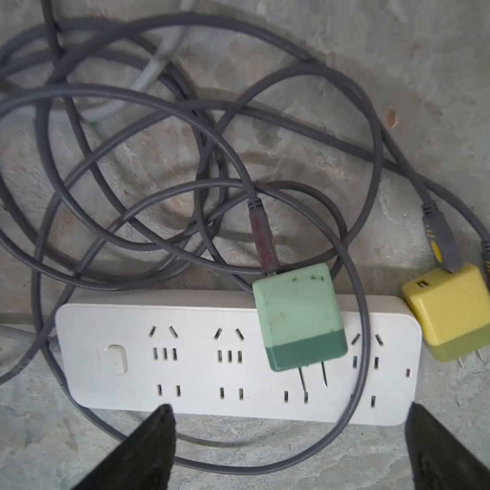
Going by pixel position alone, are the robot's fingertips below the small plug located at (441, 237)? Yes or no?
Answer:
Yes
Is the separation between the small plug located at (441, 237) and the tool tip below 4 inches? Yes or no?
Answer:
No
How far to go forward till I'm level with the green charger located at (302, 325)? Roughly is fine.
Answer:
0.05 meters
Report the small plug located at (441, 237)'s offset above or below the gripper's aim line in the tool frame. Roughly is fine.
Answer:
Up: 0.03 meters
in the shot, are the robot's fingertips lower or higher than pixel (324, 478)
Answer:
Higher
